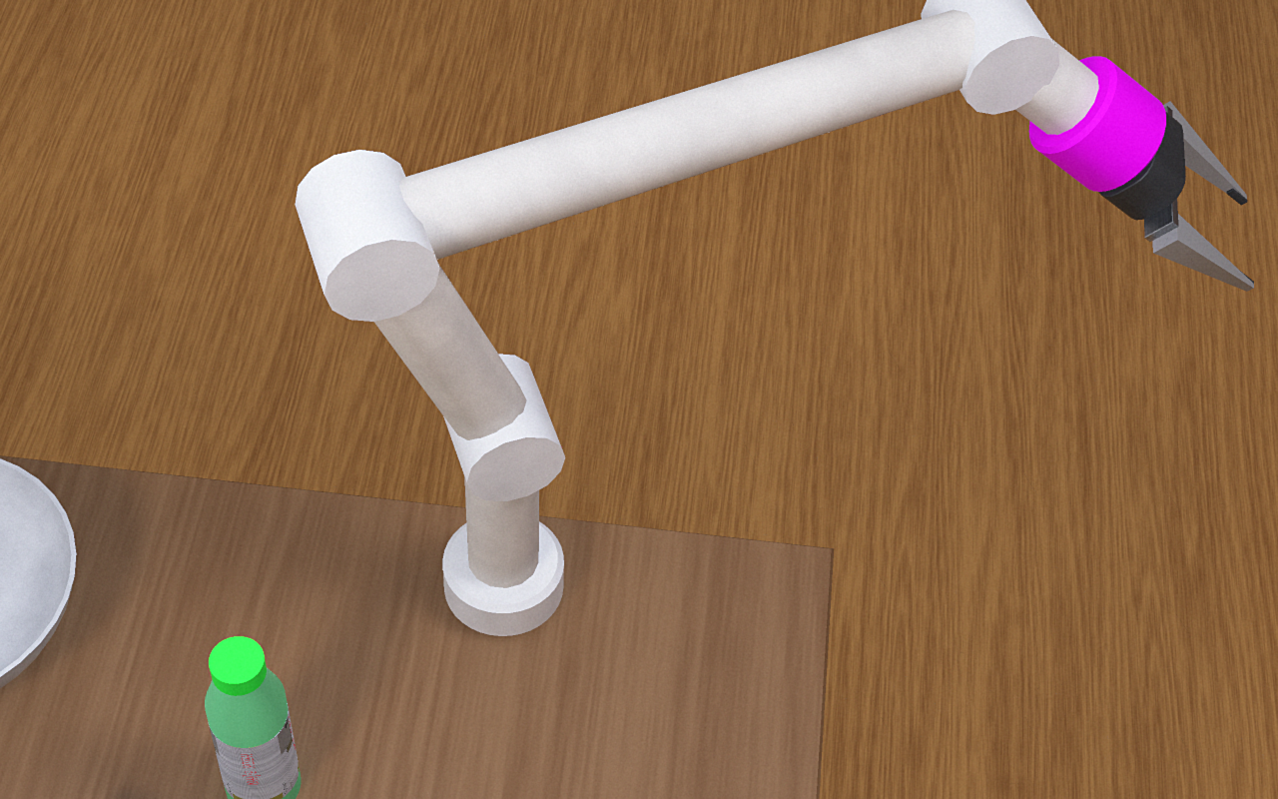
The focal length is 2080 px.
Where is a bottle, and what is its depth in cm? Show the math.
Position in the image: (251, 724)
Edge pixels: (209, 728), (289, 713)
Span in the image = √((289 - 209)² + (728 - 713)²) = 81 px
Real span ≈ 4.4 cm
Depth = focal length × real span / span in the image = 2080 × 4.4 / 81 = 113.0 cm
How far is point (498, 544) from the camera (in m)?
1.262
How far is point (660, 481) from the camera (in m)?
2.379
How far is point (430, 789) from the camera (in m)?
1.250
